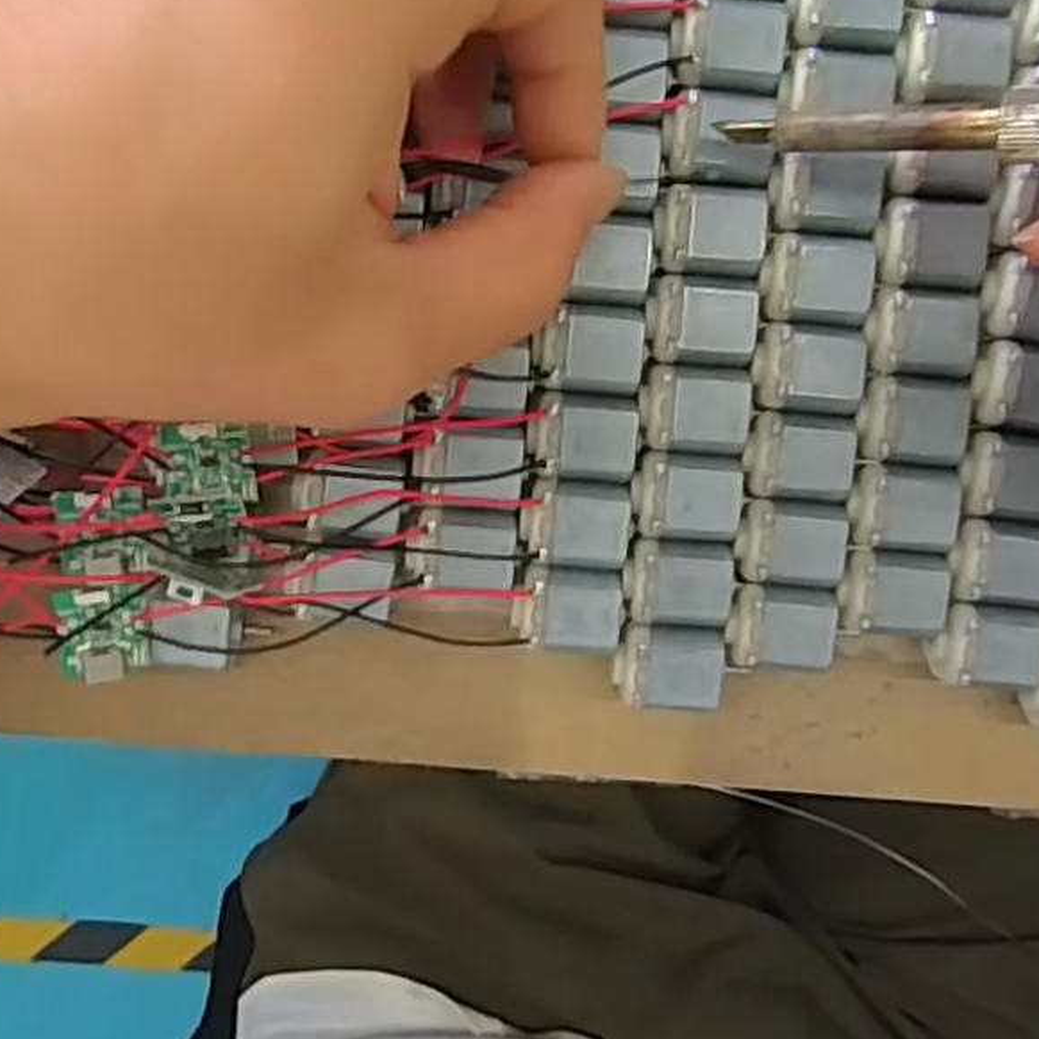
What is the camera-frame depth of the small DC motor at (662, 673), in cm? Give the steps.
Edge pixels: (613, 667), (725, 667)
Actual size across the line of sight ≈ 2.6 cm
Size in pixels = 725 - 613 = 112 px
Focal length ≈ 1030 px
Depth = focal length × actual size / size in pixels = 1030 × 2.6 / 112 = 23.9 cm
